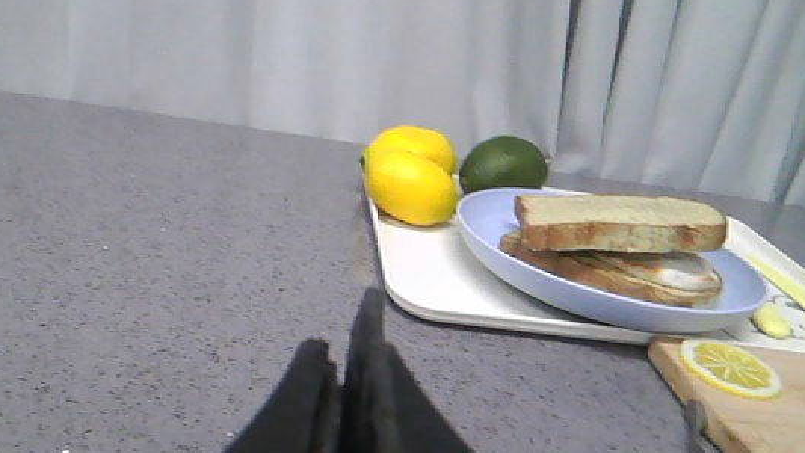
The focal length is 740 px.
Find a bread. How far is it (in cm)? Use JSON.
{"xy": [623, 221], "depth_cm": 50.5}
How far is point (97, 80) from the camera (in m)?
0.766
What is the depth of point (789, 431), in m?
0.407
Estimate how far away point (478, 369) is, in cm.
43.8
